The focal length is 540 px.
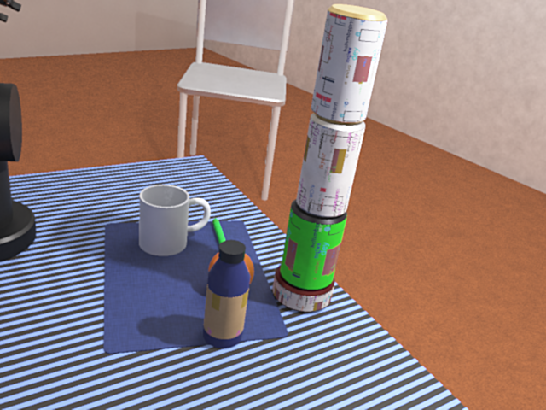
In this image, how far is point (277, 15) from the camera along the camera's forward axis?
239.5cm

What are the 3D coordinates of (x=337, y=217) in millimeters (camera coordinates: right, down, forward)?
(82, 16, 677)

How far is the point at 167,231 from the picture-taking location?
0.787 m

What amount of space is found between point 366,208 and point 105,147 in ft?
4.246

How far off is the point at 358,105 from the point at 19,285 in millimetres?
489

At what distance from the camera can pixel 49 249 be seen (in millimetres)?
787

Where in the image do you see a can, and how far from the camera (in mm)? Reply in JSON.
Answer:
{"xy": [328, 166], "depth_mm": 634}

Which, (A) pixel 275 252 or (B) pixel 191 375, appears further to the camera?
(A) pixel 275 252

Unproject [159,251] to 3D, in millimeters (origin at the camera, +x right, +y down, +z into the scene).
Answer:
(-166, 69, 802)

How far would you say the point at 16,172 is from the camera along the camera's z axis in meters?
2.321

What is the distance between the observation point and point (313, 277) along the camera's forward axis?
70.4 centimetres

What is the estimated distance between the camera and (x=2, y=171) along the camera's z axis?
73.0 centimetres

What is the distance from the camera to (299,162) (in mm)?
2805

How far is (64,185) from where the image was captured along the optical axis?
956 millimetres

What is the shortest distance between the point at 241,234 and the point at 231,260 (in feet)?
0.929

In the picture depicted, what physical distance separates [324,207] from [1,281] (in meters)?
0.431

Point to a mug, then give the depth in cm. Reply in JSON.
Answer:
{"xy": [166, 221], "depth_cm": 77.9}

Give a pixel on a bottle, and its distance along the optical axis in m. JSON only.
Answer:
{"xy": [226, 296], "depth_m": 0.617}
